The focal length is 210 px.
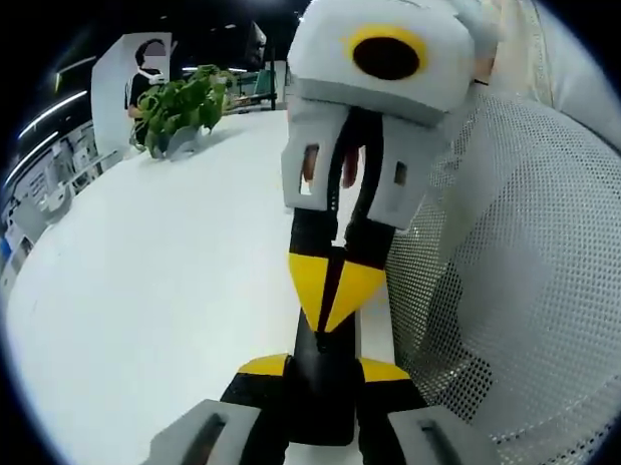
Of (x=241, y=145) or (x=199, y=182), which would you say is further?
(x=241, y=145)

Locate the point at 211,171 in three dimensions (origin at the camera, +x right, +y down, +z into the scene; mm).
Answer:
(-199, -124, 380)

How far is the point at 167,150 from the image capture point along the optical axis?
1.498 feet

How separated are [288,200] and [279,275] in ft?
0.292

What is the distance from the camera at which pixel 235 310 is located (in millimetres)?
149

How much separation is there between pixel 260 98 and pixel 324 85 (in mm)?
1801

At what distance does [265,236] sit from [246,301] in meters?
0.081

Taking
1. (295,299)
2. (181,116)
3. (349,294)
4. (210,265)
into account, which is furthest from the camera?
(181,116)

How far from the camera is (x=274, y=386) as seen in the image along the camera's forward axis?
7.0cm

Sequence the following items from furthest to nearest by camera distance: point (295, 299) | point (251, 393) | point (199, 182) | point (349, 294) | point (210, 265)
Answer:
point (199, 182) > point (210, 265) > point (295, 299) > point (349, 294) > point (251, 393)

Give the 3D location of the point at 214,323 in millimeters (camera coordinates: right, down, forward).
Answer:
(-74, 67, 138)

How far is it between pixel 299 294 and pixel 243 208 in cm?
18.3

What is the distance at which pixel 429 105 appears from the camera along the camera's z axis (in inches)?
2.95

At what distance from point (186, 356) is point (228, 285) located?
7.2 cm

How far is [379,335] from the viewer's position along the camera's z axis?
129mm

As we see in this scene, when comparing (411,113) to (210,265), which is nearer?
(411,113)

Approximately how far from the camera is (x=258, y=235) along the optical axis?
220 millimetres

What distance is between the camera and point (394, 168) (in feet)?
0.321

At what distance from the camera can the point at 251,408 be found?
0.177 ft

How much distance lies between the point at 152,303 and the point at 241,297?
9.1 centimetres

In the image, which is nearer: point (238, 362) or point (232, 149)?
point (238, 362)

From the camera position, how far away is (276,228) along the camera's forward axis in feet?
0.751

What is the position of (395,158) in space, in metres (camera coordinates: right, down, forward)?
(0.042, -0.038, 0.096)
